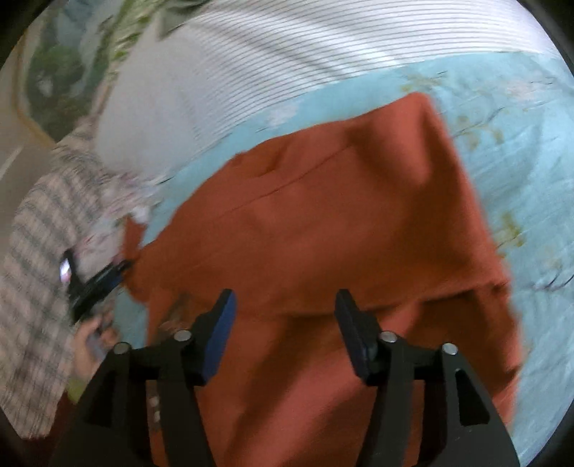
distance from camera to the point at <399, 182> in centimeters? 18.1 cm.
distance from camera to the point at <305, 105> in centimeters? 33.8 cm.
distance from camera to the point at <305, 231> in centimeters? 23.1 cm.
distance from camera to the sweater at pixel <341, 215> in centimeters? 21.5 cm.
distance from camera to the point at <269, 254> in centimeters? 24.4 cm.
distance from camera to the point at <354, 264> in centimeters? 19.5 cm.
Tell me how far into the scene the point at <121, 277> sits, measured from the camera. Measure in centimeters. 32.9 cm.
